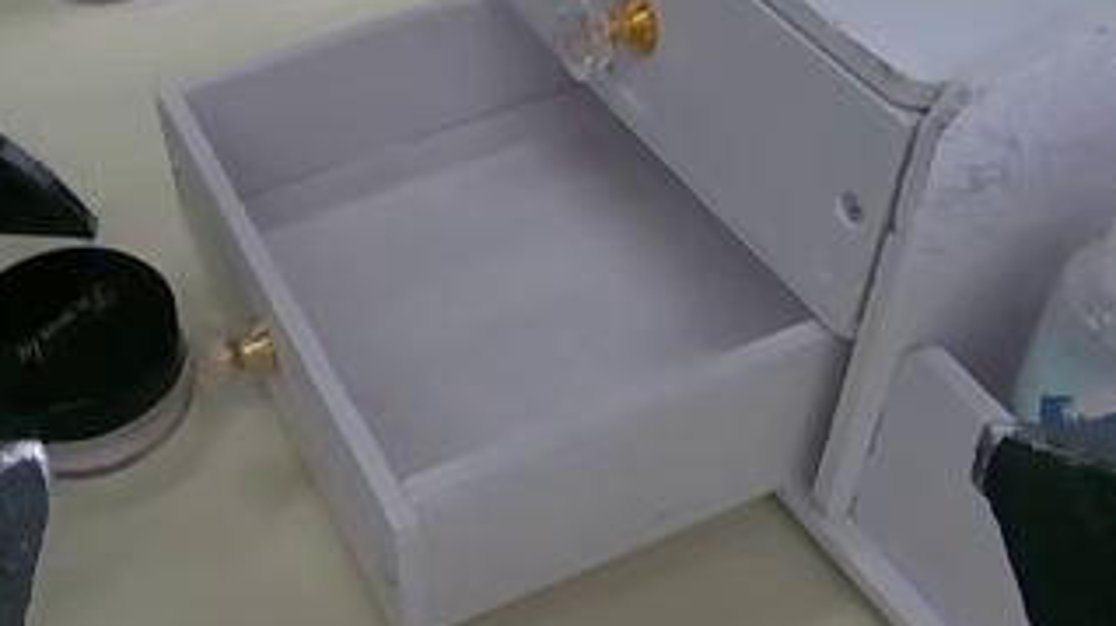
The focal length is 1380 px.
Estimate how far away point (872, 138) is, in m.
0.23
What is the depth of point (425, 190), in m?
0.37
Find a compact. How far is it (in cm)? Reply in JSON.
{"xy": [71, 347], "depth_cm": 31.9}
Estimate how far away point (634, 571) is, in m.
0.30
